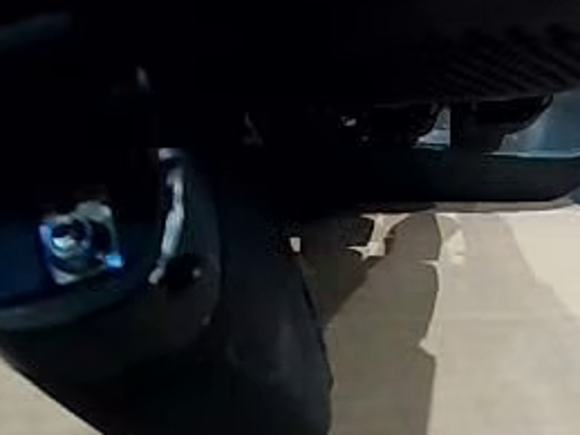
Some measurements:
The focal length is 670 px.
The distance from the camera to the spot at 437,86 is 7.0cm.
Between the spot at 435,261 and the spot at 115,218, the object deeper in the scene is the spot at 435,261.
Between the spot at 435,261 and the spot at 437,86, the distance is 7.7cm.
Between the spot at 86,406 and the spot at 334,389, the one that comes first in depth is the spot at 86,406.
